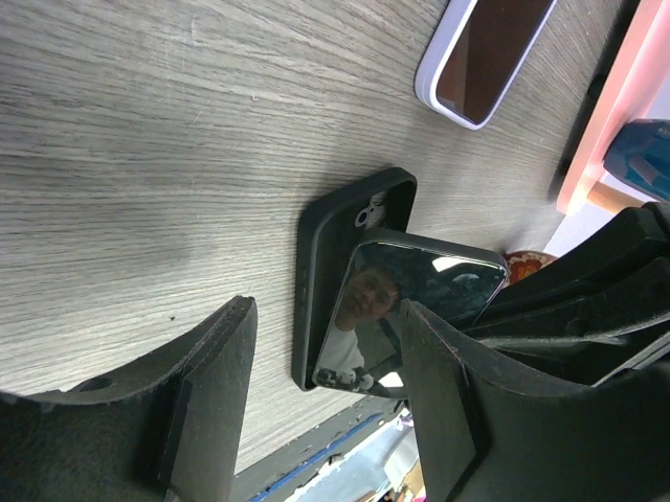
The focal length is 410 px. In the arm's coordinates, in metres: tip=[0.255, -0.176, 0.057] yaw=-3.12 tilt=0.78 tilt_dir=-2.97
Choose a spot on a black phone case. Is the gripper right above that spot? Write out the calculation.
Black phone case: pixel (329, 234)
Where the gripper would land: (250, 242)
Gap right in the image ≈ 0.033 m
Gap up in the image ≈ -0.009 m
Image right, in the arm's axes = (cos(yaw), sin(yaw)) = (cos(-3.12), sin(-3.12)) = (-1.000, -0.022)
Image up, in the arm's axes = (-sin(yaw), cos(yaw)) = (0.022, -1.000)
Move = gap right × image right + gap up × image up = 0.033 × (-1.000, -0.022) + (-0.009) × (0.022, -1.000) = (-0.033, 0.008) m
Target = tip + move = (0.255, -0.176) + (-0.033, 0.008) = (0.222, -0.168) m
Distance to move = √((-0.033)² + 0.008²) = 0.034 m
Lined up (within 0.02 m)? 0.034 ≥ 0.02, so no
